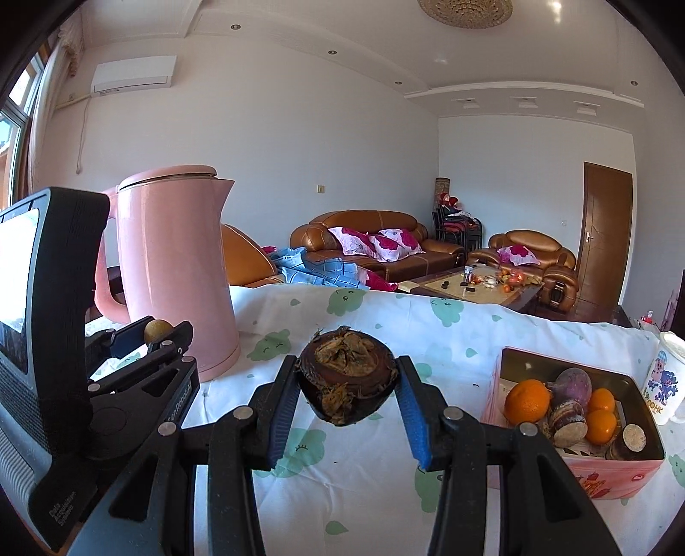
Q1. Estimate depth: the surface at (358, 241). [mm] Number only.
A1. 2408

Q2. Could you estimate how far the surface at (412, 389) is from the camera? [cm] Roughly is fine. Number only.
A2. 9

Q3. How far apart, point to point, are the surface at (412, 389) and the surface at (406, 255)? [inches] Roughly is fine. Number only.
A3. 110

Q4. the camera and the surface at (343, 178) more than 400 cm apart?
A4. no

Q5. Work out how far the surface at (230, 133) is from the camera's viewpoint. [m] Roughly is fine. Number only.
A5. 1.94

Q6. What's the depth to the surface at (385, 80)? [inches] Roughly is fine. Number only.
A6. 109

